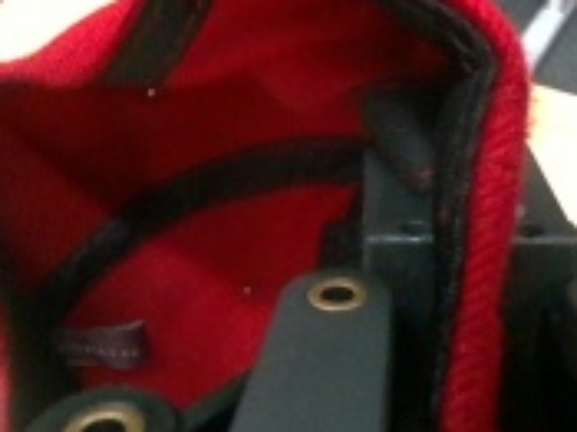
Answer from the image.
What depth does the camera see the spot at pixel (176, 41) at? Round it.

approx. 13 cm

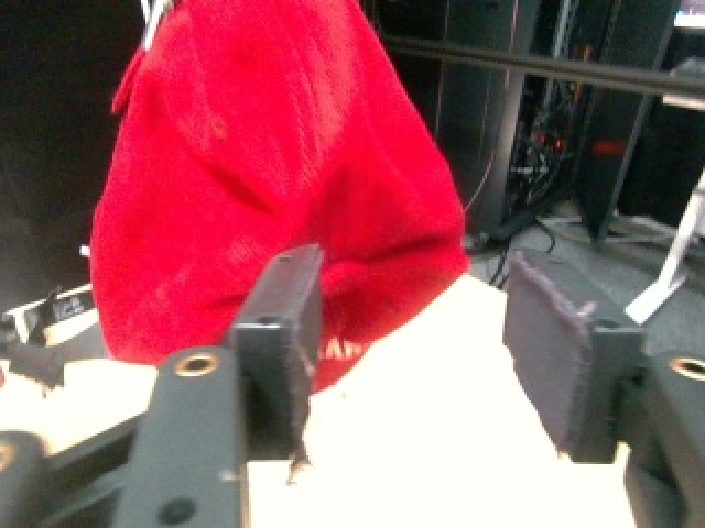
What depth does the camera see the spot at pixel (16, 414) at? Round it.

approx. 47 cm

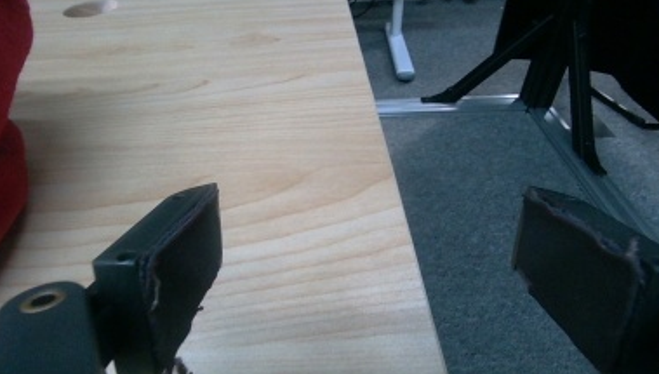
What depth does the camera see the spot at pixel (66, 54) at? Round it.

approx. 29 cm

